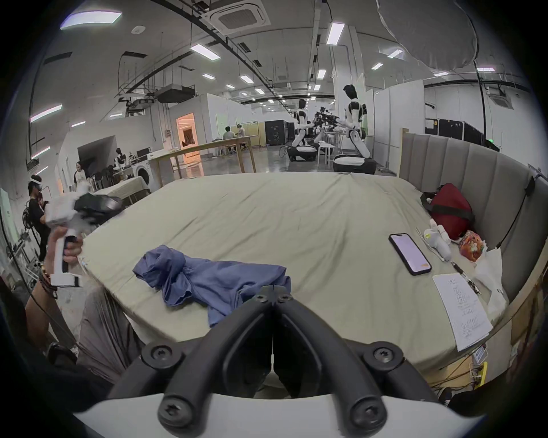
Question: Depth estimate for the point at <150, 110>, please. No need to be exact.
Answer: Depth: 505 centimetres.

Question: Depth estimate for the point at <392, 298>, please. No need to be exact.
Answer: Depth: 25 centimetres.

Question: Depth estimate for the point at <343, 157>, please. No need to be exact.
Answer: Depth: 232 centimetres.

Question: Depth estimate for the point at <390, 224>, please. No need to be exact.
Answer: Depth: 47 centimetres.

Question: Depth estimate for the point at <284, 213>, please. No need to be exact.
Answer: Depth: 60 centimetres.

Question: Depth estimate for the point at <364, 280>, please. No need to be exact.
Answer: Depth: 31 centimetres.

